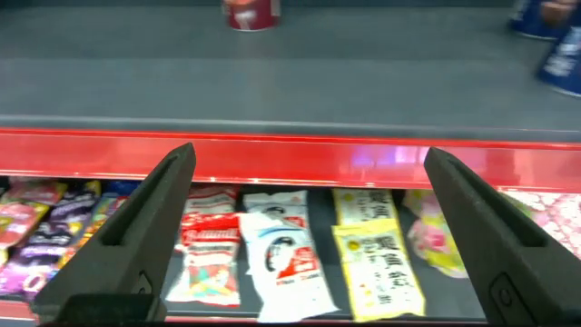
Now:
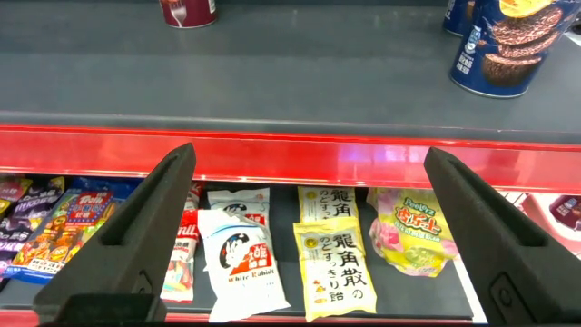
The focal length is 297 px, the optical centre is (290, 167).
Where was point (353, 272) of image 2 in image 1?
[399, 274]
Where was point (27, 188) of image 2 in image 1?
[63, 192]
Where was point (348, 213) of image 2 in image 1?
[387, 215]
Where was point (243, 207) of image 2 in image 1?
[282, 210]
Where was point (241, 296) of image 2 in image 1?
[289, 300]
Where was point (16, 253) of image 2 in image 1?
[59, 257]
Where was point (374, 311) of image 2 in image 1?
[424, 313]
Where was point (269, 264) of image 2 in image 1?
[315, 267]
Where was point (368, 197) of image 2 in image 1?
[404, 199]
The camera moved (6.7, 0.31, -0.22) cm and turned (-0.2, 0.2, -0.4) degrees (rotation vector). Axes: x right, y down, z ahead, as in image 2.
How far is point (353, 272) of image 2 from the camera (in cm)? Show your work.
In image 1: (399, 274)
Lens distortion: small
With the camera's turn undone = (399, 274) rotated by (0.2, -0.2, 0.4) degrees = (397, 273)
Shift in x = 397 - 353 = 44 px
Pixels from centre = 397 - 290 = 107 px
Depth = (focal length · move right - pixels from centre · move ahead) / shift = (297 · 6.7 - 107 · (-0.22)) / 44 = (1989.9 - (-23.54)) / 44 = 2013.44 / 44 = 45.8 cm
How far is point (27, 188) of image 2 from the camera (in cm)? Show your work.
In image 1: (63, 192)
Lens distortion: small
With the camera's turn undone = (63, 192) rotated by (0.2, -0.2, 0.4) degrees = (61, 189)
Shift in x = 61 - 27 = 34 px
Pixels from centre = 61 - 290 = -229 px
Depth = (focal length · move right - pixels from centre · move ahead) / shift = (297 · 6.7 - (-229) · (-0.22)) / 34 = (1989.9 - 50.38) / 34 = 1939.52 / 34 = 57.0 cm
